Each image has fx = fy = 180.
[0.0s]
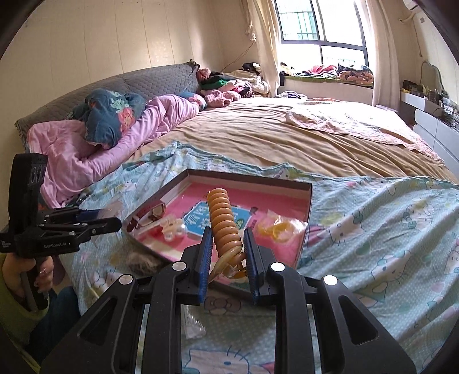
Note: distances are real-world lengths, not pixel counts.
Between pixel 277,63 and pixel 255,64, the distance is 0.36 m.
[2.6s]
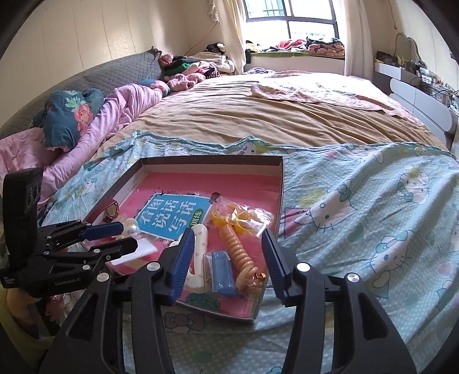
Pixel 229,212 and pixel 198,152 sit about 0.23 m from each other.
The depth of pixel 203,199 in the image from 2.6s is 0.27 m.
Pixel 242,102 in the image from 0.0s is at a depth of 1.49 m.
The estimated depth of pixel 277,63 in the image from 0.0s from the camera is 2.00 m.
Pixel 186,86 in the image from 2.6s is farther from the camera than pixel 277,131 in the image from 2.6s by 0.86 m.
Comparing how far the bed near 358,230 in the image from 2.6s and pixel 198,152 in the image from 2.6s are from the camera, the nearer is the bed near 358,230 in the image from 2.6s.
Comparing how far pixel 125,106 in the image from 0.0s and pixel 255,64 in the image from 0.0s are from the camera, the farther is pixel 255,64 in the image from 0.0s.
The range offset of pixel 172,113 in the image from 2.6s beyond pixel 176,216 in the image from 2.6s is 0.49 m.
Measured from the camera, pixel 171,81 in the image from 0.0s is 1.62 m away.
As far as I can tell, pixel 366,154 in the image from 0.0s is 0.42 m from the camera.
